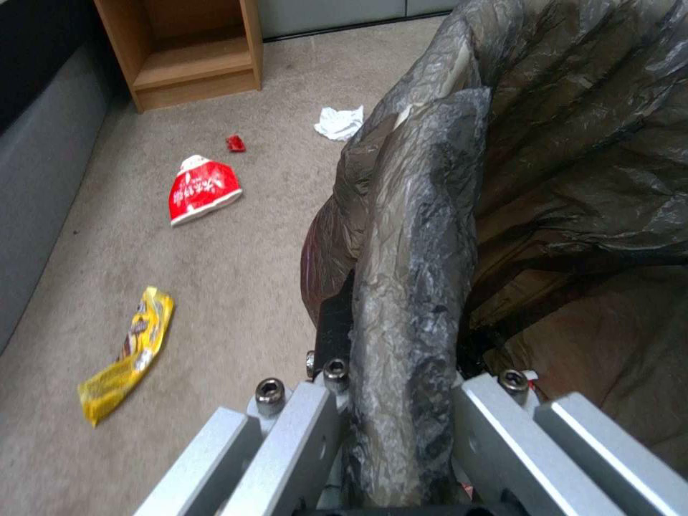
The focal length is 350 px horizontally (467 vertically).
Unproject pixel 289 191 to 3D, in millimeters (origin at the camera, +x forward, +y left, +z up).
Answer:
(797, 118, 120)

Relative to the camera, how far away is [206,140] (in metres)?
0.922

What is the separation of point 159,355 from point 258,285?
0.182m

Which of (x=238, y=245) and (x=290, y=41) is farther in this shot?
(x=290, y=41)

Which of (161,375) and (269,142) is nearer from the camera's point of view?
(161,375)

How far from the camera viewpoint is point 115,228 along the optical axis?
73.2 centimetres

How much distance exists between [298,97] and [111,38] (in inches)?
19.77

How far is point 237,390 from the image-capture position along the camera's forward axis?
0.532 meters

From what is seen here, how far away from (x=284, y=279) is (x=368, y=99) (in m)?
0.538

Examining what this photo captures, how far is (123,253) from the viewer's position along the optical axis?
69.2cm

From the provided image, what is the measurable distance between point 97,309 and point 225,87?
660mm

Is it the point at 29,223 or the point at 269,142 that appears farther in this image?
the point at 269,142

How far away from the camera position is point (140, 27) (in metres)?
1.089

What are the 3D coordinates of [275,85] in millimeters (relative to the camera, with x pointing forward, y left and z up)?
(1079, 205, 408)

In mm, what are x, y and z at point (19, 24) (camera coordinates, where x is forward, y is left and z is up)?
(705, 648, 361)

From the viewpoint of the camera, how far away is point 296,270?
0.663m

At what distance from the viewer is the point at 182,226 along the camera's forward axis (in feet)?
2.417

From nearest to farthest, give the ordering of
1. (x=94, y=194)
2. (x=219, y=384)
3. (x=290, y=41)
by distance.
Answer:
1. (x=219, y=384)
2. (x=94, y=194)
3. (x=290, y=41)

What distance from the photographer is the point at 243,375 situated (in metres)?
0.547

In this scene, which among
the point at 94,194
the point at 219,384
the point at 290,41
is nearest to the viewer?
the point at 219,384

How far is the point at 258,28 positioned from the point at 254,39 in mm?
81

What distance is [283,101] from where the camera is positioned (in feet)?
3.353

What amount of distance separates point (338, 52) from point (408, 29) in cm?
27.4
